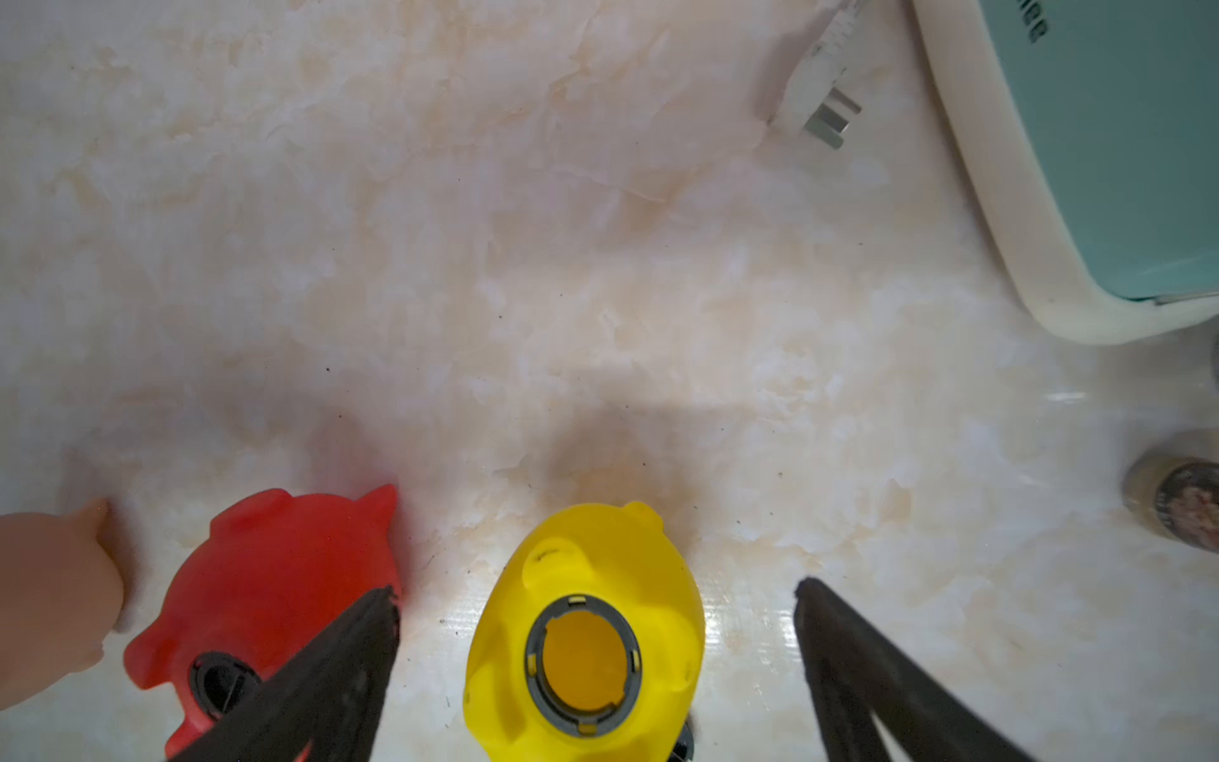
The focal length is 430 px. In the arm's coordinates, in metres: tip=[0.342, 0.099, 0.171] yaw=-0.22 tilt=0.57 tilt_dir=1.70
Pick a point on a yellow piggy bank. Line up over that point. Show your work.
Yellow piggy bank: at (595, 547)
Going straight down, the gripper lands at: (654, 478)
Gap right in the picture ≈ -0.017 m
Gap up in the picture ≈ -0.011 m
Picture right, in the arm's axes = (cos(yaw), sin(yaw)) = (cos(-0.22), sin(-0.22)) = (0.976, -0.218)
Picture up, in the arm's axes = (-sin(yaw), cos(yaw)) = (0.218, 0.976)
Move = gap right × picture right + gap up × picture up = -0.017 × (0.976, -0.218) + (-0.011) × (0.218, 0.976) = (-0.019, -0.007) m
Target = tip + move = (0.342, 0.099) + (-0.019, -0.007) = (0.323, 0.092) m
Length of the move = √((-0.019)² + (-0.007)²) = 0.02025 m
Lined up before the move (within 0.02 m)? 0.02025 ≥ 0.02, so no
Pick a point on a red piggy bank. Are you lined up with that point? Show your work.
Red piggy bank: at (277, 566)
Going straight down, the gripper lands at: (654, 478)
Gap right in the picture ≈ -0.174 m
Gap up in the picture ≈ -0.034 m
Picture right, in the arm's axes = (cos(yaw), sin(yaw)) = (cos(-0.22), sin(-0.22)) = (0.976, -0.218)
Picture up, in the arm's axes = (-sin(yaw), cos(yaw)) = (0.218, 0.976)
Move = gap right × picture right + gap up × picture up = -0.174 × (0.976, -0.218) + (-0.034) × (0.218, 0.976) = (-0.177, 0.005) m
Target = tip + move = (0.342, 0.099) + (-0.177, 0.005) = (0.165, 0.104) m
Length of the move = √((-0.177)² + 0.005²) = 0.177 m
Lined up (within 0.02 m)? 0.177 ≥ 0.02, so no
